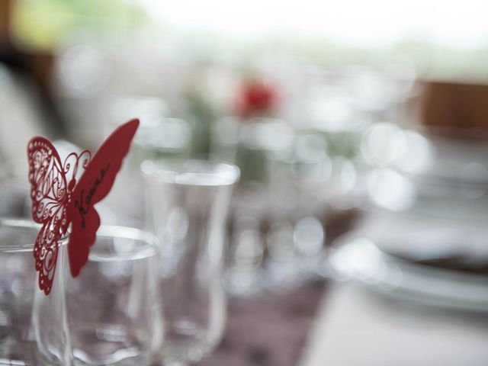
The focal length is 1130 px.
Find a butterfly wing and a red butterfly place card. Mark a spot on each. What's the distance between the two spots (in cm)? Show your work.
Butterfly wing: at (95, 193), depth ≈ 58.6 cm
Red butterfly place card: at (72, 197), depth ≈ 57.3 cm
Gap across the image ≈ 1.0 cm
Depth gap = 58.6 - 57.3 = 1.3 cm
Distance = sqrt(gap across the image^2 + depth gap^2) = sqrt(1.0^2 + 1.3^2) = 1.6 cm
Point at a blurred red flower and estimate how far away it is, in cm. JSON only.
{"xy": [255, 97], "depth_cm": 129.5}
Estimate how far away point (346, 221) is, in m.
1.284
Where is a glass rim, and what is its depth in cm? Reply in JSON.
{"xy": [191, 171], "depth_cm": 77.1}
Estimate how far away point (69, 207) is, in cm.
57.1
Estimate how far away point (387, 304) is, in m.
0.939
